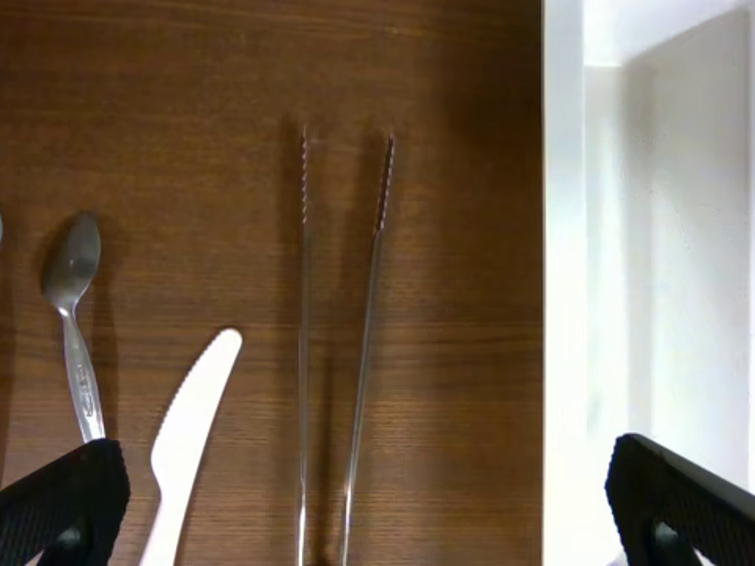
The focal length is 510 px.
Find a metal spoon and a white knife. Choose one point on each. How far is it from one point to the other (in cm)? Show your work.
Metal spoon: at (71, 268), depth ≈ 23.3 cm
White knife: at (178, 445), depth ≈ 23.7 cm
Difference in the image plane ≈ 9.6 cm
Depth difference = 23.7 - 23.3 = 0.4 cm
Straight-line distance = √(difference in the image plane² + depth difference²) = √(9.6² + 0.4²) = 9.6 cm
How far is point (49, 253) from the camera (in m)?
0.234
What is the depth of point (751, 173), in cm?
21.0
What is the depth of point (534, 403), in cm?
25.3
